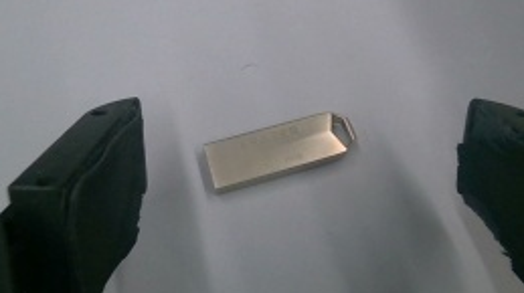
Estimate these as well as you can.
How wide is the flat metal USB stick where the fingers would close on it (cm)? approx. 1.2 centimetres
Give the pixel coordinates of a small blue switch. I can't see the small blue switch here.
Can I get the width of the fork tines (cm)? The camera can't see the fork tines from here.
